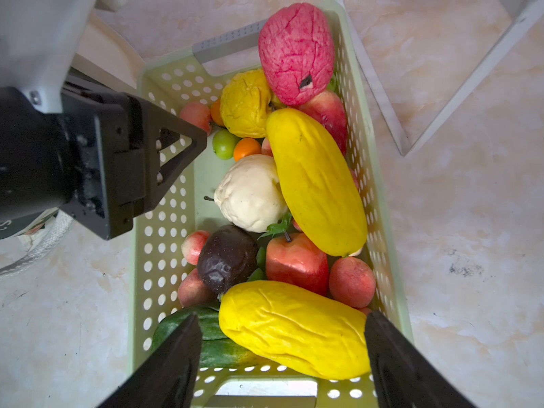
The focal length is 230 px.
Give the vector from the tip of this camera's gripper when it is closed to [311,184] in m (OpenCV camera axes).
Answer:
(0.025, -0.059, 0.066)

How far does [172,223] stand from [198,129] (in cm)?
10.8

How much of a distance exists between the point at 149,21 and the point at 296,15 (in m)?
0.33

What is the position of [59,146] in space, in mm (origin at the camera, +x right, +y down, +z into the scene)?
(-100, -25, 112)

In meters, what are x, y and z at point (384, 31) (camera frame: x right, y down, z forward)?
(0.133, -0.191, 0.255)

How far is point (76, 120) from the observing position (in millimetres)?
106

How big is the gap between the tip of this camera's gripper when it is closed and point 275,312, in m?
0.08

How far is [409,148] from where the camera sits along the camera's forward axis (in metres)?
0.23

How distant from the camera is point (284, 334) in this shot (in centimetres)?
16.4

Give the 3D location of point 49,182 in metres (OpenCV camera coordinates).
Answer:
(-0.103, -0.010, 0.111)

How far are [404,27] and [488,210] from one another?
0.681 ft

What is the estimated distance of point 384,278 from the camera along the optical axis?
17.0cm

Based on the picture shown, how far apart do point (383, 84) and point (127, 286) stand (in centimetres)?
38.4

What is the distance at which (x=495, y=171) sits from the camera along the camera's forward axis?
0.676ft

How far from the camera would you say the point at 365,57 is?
0.838 feet

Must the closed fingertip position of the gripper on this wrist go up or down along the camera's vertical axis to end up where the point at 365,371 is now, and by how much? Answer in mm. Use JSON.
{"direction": "down", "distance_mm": 61}

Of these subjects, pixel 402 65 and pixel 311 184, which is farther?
pixel 402 65

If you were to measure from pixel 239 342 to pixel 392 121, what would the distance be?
0.798 feet

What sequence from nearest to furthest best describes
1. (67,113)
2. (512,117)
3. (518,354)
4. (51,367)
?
(67,113) → (518,354) → (512,117) → (51,367)

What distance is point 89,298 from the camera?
31.6 cm

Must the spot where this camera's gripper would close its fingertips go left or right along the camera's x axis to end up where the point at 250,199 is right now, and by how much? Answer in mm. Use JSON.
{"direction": "left", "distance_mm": 22}

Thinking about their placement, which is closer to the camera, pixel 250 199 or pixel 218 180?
pixel 250 199

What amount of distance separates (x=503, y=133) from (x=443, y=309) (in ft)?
0.55

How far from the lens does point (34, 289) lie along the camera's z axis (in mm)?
345

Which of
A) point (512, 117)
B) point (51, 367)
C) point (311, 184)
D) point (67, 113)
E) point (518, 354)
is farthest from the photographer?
point (51, 367)

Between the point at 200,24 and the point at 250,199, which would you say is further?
the point at 200,24

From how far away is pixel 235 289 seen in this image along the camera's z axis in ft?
0.60
